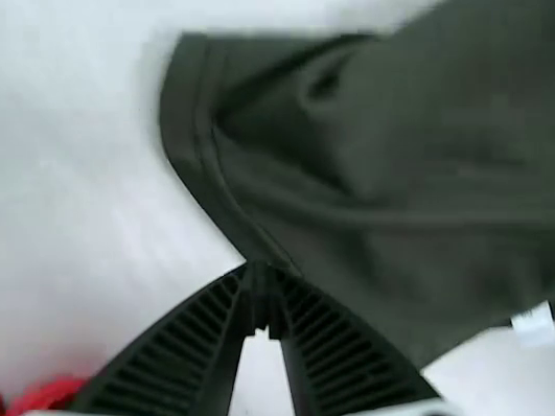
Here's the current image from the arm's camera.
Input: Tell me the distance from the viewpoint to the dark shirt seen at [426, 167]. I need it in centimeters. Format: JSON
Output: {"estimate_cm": 18.0}
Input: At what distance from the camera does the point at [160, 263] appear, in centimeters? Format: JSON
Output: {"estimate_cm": 20.4}
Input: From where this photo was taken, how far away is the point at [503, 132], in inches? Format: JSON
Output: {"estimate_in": 6.9}
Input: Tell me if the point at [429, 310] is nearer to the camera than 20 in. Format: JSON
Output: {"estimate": true}
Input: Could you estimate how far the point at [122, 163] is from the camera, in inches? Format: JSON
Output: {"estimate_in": 7.3}
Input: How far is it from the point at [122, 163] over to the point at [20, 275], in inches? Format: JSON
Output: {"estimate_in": 2.8}
